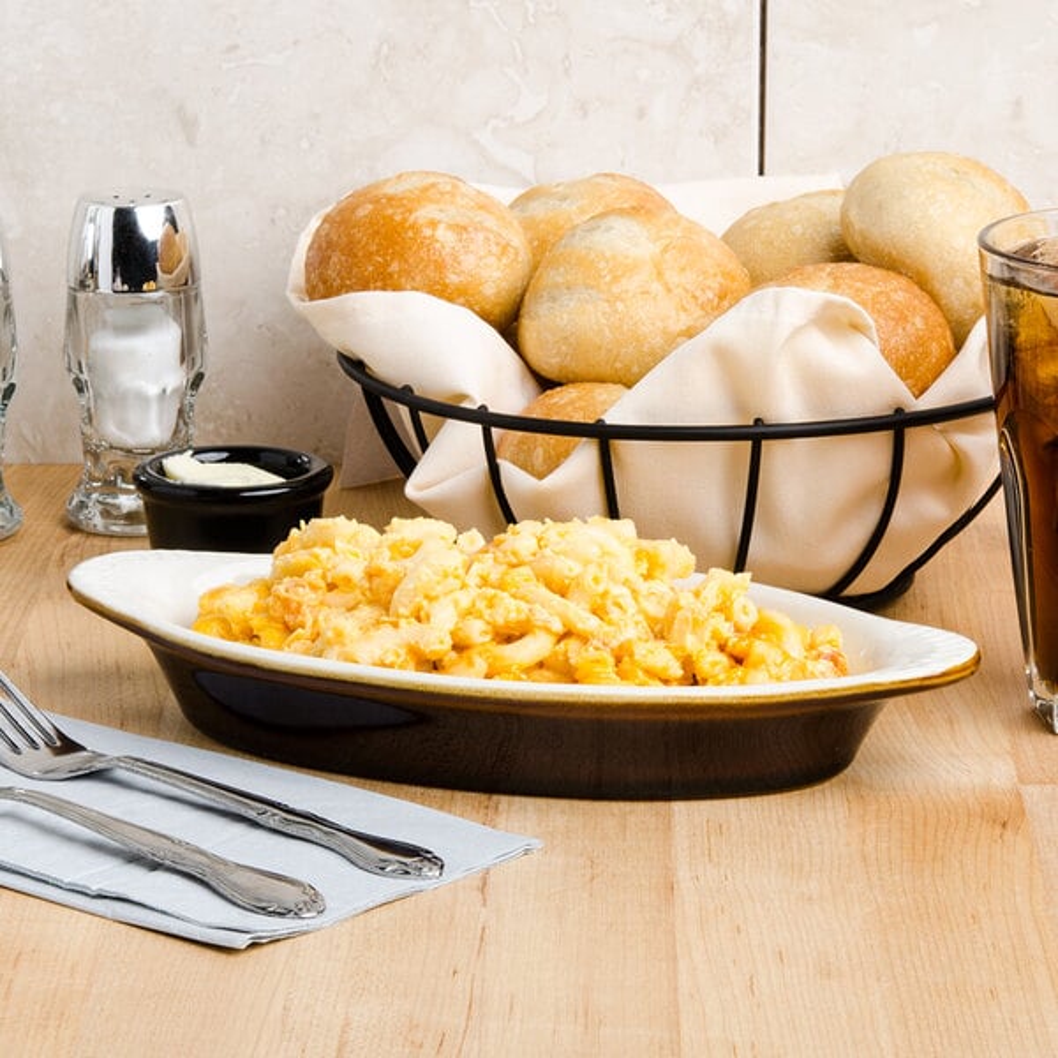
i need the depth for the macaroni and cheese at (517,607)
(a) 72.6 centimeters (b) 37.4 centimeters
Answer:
a
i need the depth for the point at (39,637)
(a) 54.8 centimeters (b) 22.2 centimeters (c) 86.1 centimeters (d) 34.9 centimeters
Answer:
c
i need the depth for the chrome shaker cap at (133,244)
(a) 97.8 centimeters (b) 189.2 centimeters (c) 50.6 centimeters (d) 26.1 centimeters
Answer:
a
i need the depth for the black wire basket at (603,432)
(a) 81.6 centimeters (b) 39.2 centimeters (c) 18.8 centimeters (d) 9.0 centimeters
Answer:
a
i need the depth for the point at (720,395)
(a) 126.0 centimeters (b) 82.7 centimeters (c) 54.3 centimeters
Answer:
b
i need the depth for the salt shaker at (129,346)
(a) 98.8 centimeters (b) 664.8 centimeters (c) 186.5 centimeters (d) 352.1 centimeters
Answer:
a
